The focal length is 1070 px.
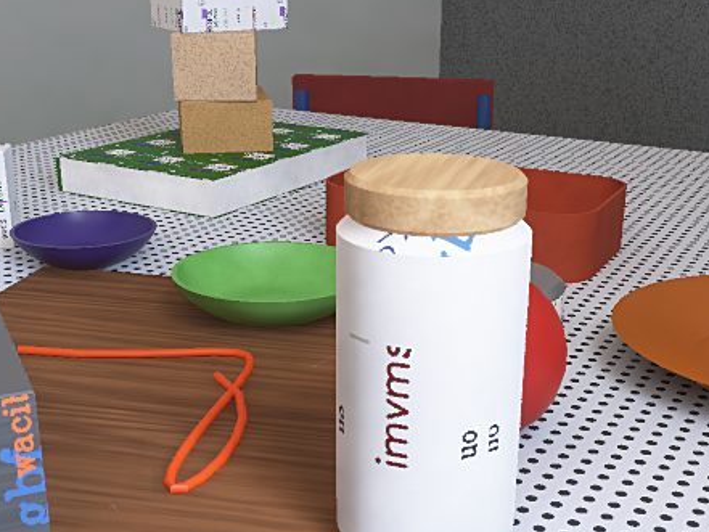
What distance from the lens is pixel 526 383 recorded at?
17.34 inches

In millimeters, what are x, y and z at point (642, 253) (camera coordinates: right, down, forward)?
(204, -9, 758)

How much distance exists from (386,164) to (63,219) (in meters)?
0.444

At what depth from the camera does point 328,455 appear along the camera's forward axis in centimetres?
46.1

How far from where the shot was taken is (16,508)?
353 mm

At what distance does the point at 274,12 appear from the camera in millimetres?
927

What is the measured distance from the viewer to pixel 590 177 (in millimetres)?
786

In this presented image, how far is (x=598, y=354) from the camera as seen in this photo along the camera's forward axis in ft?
1.884

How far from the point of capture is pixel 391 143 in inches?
44.63

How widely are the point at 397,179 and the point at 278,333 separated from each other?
0.268m

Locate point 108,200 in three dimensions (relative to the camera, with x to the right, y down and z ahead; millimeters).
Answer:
(-200, -53, 889)

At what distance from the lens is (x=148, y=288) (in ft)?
2.216

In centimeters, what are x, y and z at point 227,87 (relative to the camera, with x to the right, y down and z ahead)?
(-10.5, -14.7, 90.6)

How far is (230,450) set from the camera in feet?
1.502
